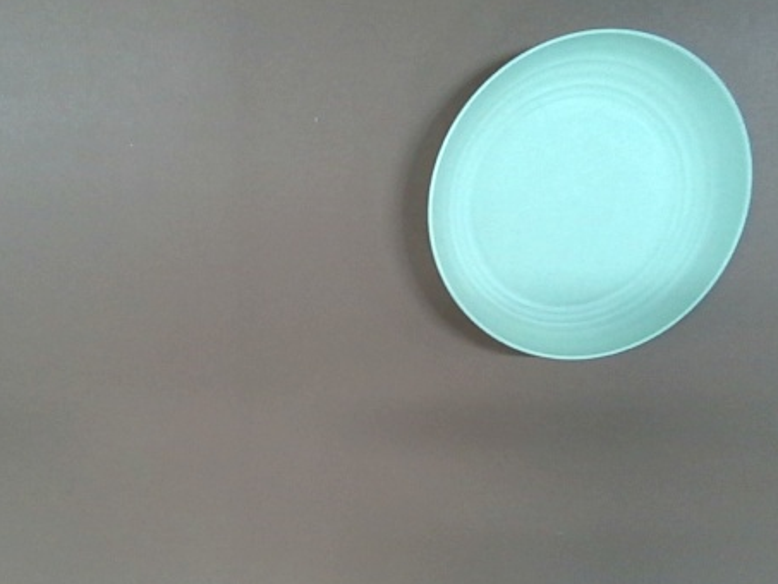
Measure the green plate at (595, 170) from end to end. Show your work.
Physical size ≈ 22.4 cm
Edge pixels: (482, 85), (698, 302)
Size in the image = √((698 − 482)² + (302 − 85)²) = 306 px
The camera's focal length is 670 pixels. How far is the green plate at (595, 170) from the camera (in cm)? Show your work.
Distance = focal length × physical size / size in the image = 670 × 22.4 / 306 = 49.0 cm
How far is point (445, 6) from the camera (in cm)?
44.5
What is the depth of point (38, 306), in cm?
51.1
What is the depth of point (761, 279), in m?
0.496
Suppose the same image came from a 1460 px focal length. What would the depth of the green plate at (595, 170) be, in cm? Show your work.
Distance = focal length × physical size / size in the image = 1460 × 22.4 / 306 = 106.9 cm
